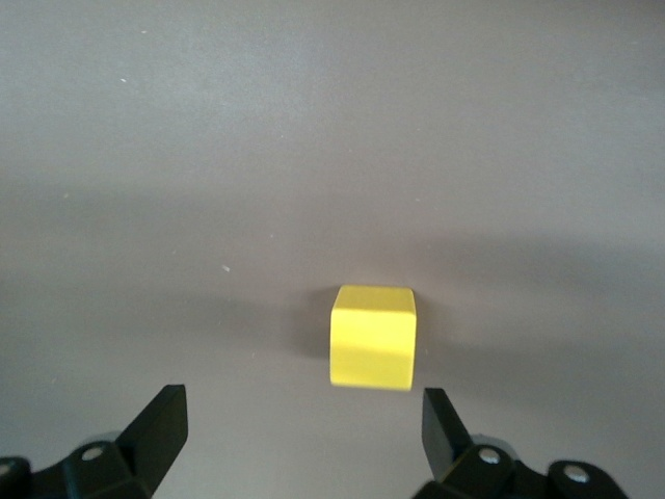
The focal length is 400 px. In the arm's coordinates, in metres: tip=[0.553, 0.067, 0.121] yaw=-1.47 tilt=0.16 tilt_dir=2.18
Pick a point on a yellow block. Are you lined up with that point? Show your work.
Yellow block: at (372, 317)
Spot straight below the gripper: (333, 328)
Gap right in the picture ≈ 0.023 m
Gap up in the picture ≈ 0.008 m
Picture right, in the arm's axes = (cos(yaw), sin(yaw)) = (cos(-1.47), sin(-1.47)) = (0.101, -0.995)
Picture up, in the arm's axes = (-sin(yaw), cos(yaw)) = (0.995, 0.101)
Move = gap right × picture right + gap up × picture up = 0.023 × (0.101, -0.995) + 0.008 × (0.995, 0.101) = (0.010, -0.022) m
Target = tip + move = (0.553, 0.067) + (0.010, -0.022) = (0.563, 0.045) m
Distance to move = √(0.010² + (-0.022)²) = 0.024 m
Lined up (within 0.02 m)? 0.024 ≥ 0.02, so no
